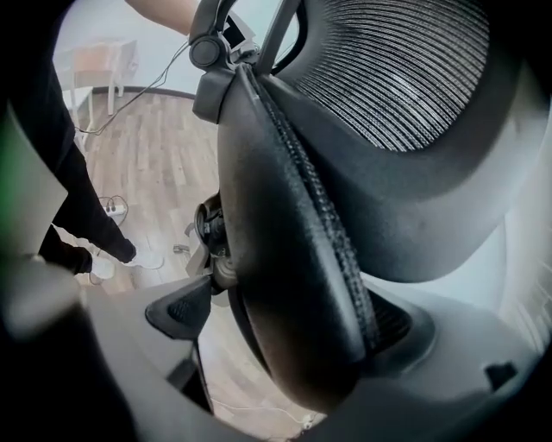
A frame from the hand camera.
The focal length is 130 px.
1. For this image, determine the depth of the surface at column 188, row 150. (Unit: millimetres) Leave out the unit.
1053
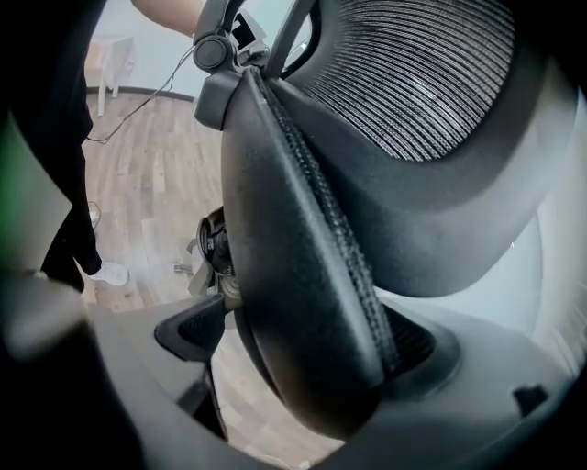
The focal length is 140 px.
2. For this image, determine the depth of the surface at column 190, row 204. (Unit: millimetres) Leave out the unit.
874
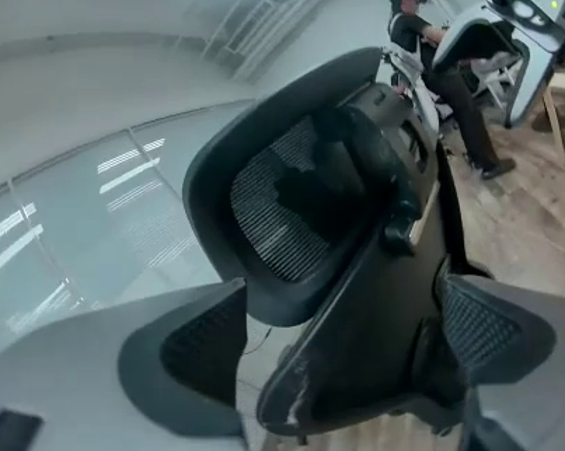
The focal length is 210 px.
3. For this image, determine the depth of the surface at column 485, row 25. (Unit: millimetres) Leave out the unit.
86
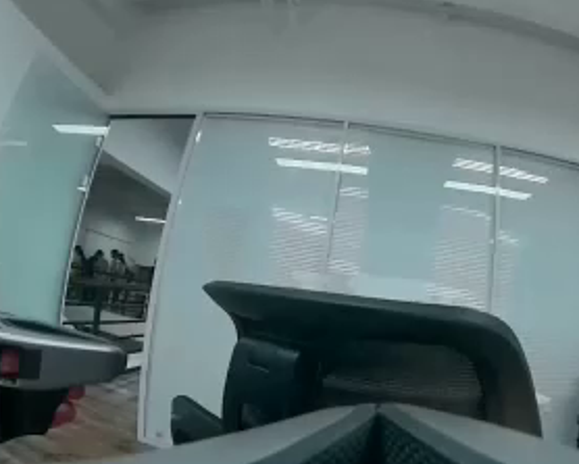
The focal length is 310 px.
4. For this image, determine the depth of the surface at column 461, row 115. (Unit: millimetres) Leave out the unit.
1902
